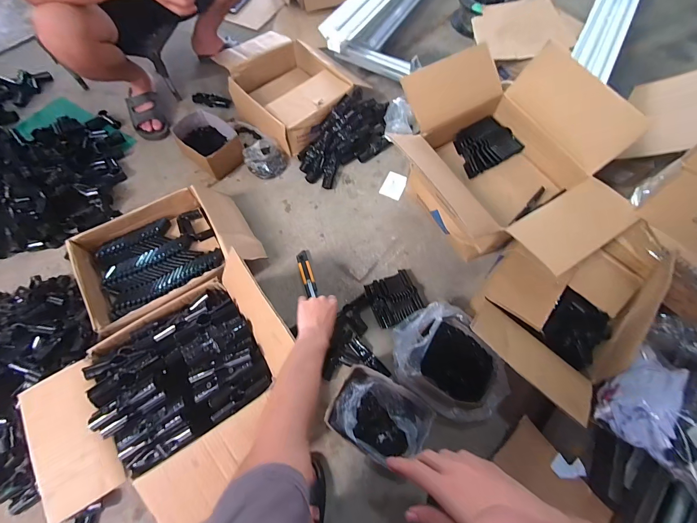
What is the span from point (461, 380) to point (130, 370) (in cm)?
71.8

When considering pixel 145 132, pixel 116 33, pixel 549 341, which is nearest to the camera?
pixel 549 341

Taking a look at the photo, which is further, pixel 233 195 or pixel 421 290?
pixel 233 195

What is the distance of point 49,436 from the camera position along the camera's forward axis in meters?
0.612

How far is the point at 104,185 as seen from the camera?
0.990 meters

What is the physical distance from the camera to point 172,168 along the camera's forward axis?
108.8 cm

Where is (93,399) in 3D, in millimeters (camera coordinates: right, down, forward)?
(-480, 259, 612)

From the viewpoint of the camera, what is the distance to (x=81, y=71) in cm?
84.4

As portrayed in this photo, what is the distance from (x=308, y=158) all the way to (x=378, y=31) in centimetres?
58.4

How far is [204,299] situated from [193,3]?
0.708 m

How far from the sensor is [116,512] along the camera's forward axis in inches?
26.82

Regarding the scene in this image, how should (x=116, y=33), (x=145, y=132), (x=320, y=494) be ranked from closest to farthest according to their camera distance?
(x=320, y=494) < (x=116, y=33) < (x=145, y=132)

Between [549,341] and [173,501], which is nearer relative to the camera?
[173,501]

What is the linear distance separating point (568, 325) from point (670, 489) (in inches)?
13.97

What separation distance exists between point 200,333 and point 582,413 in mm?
757

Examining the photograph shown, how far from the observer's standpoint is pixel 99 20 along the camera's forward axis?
81.7 centimetres

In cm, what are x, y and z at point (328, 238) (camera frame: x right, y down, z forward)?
(-5.9, -6.8, 97.6)

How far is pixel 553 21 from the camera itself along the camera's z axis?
110.2 centimetres

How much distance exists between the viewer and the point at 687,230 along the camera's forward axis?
0.632 meters

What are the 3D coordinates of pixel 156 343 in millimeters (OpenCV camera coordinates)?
(-404, 173, 687)

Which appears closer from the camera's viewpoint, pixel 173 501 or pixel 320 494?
pixel 173 501

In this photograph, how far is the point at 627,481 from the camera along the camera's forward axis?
0.686 metres

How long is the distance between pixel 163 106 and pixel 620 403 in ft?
5.120
